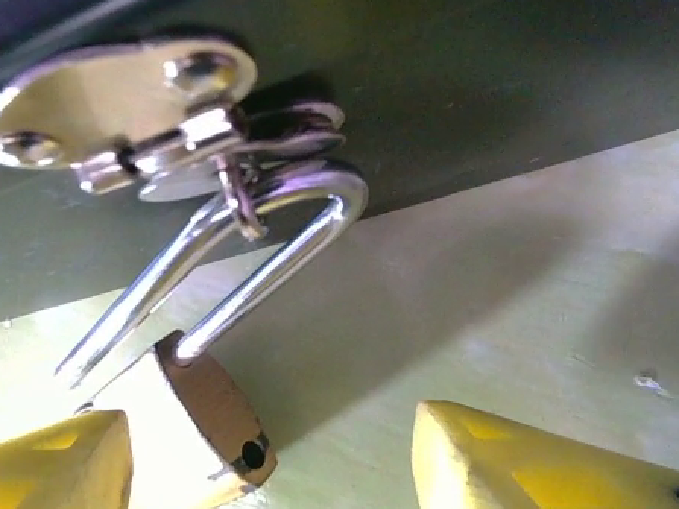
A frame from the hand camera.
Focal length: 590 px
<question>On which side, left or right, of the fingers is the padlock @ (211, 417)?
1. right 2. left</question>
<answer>2</answer>
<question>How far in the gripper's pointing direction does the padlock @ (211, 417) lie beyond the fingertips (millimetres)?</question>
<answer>9 mm</answer>
